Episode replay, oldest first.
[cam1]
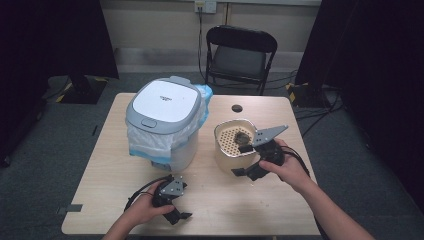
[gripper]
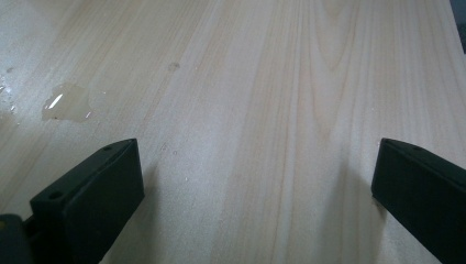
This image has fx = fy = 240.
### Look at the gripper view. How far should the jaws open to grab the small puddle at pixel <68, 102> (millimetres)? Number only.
21

